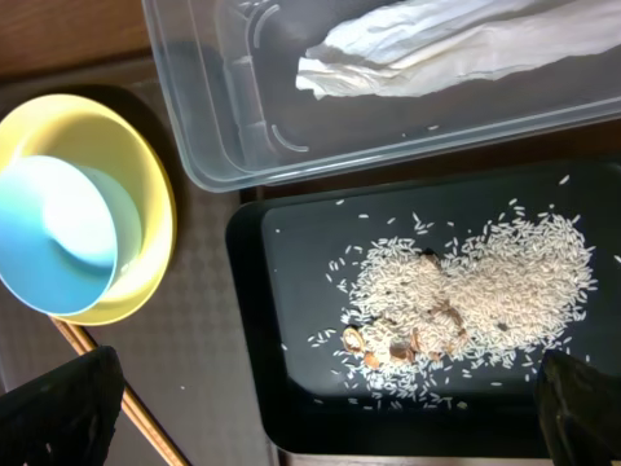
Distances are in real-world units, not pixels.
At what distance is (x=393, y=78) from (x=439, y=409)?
0.239 m

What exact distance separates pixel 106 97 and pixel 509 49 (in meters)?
0.292

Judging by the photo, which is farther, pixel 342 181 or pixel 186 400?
pixel 186 400

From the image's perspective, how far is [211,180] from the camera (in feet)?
0.708

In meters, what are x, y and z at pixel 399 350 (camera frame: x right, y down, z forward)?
(0.066, 0.087, 0.309)

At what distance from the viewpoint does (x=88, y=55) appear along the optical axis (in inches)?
13.13

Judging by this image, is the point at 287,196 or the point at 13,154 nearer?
the point at 287,196

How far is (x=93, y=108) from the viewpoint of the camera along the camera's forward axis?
1.071ft

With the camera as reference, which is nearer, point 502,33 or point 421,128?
point 502,33

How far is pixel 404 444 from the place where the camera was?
0.990 ft

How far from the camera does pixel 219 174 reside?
0.713 feet

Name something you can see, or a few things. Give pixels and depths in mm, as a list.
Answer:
- napkin (470, 45): 242 mm

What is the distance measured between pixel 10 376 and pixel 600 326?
0.513m

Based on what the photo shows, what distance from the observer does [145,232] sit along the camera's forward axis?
0.338 metres

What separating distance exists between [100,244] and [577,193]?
36.3cm

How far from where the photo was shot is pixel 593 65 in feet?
0.800

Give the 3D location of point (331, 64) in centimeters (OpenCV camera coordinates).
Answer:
(1.4, -10.6, 26.2)

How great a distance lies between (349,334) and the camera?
318 mm
